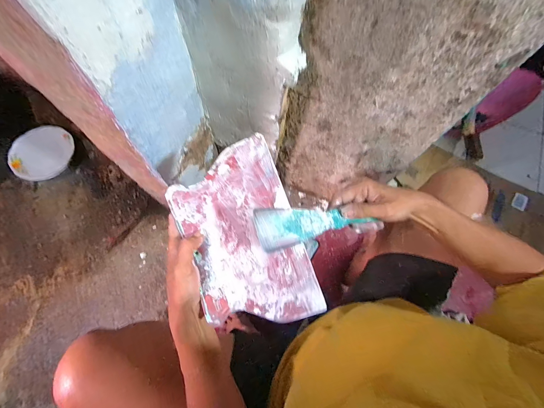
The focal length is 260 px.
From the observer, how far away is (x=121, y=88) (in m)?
0.337

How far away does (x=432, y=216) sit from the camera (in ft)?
1.212

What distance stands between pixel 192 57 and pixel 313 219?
356 mm

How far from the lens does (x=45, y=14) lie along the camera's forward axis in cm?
23.0

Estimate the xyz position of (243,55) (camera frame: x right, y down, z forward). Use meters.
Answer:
(-0.045, -0.234, 0.411)

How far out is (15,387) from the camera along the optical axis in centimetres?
69.9

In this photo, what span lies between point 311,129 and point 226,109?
0.190m

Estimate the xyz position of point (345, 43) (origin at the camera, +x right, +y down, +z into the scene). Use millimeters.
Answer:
(110, -237, 387)

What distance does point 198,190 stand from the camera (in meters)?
0.335

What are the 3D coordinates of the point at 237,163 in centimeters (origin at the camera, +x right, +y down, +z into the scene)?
(-4.3, -5.0, 32.7)

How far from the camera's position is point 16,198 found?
0.903 m

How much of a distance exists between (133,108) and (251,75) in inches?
7.75

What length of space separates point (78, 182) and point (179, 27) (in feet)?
2.754

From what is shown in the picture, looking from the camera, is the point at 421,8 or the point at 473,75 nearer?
the point at 421,8

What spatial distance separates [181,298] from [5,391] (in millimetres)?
808

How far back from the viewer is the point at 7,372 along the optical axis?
721 millimetres

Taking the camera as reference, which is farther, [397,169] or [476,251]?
[397,169]

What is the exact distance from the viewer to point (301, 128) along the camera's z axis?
0.597 metres

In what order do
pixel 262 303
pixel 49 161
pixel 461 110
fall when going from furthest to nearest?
1. pixel 49 161
2. pixel 461 110
3. pixel 262 303

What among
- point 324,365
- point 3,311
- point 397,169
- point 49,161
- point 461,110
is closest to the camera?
point 324,365

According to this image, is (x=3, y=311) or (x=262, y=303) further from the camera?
(x=3, y=311)

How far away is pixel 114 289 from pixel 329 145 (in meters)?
0.743

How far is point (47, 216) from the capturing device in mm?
898
